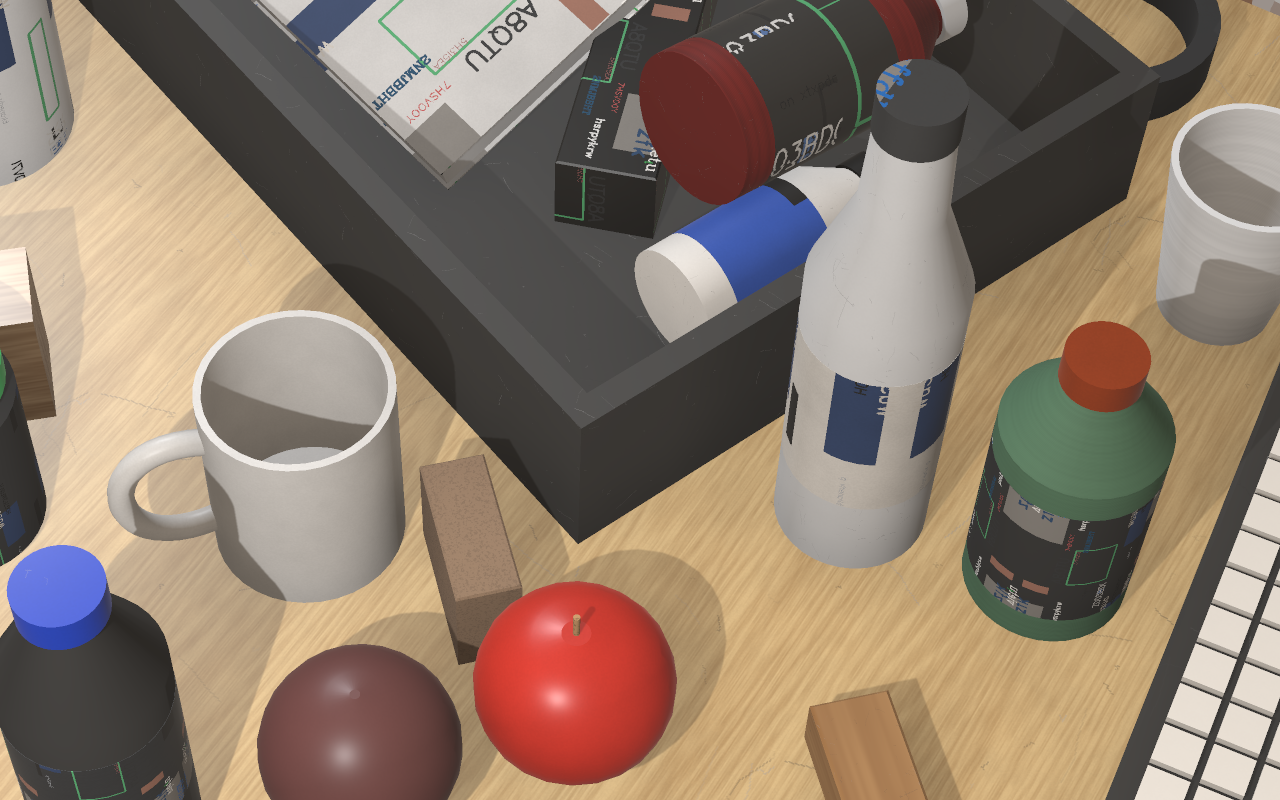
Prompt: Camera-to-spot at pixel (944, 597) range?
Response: Approximately 97 centimetres.

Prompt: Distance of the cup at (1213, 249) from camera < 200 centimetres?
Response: yes

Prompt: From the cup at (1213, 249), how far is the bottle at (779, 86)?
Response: Best guess: 18 centimetres.

